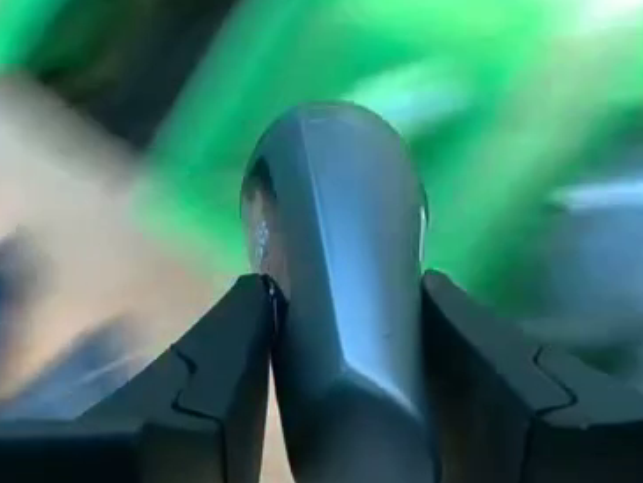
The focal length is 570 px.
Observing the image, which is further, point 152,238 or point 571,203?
point 152,238

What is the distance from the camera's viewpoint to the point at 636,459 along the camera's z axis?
4.7cm

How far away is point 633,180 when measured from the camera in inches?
8.30

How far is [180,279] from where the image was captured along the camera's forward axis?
28.5cm

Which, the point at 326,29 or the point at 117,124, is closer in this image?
the point at 326,29

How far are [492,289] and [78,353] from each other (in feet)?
0.66

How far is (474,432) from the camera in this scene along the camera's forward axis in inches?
3.01

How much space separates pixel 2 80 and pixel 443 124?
0.727 ft

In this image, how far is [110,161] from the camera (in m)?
0.31

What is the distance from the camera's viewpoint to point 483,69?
253 mm

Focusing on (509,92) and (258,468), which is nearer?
(258,468)

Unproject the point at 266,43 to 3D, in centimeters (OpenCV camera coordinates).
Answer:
(-2.4, -8.8, 24.9)

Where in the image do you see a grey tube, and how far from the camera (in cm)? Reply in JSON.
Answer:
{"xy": [339, 263], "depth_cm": 9.1}

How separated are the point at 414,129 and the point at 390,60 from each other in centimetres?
4.8

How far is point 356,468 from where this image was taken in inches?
3.27

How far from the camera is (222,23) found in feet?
0.99

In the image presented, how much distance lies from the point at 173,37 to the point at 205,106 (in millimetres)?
98

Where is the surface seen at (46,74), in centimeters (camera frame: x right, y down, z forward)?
(-15.0, -9.1, 30.1)
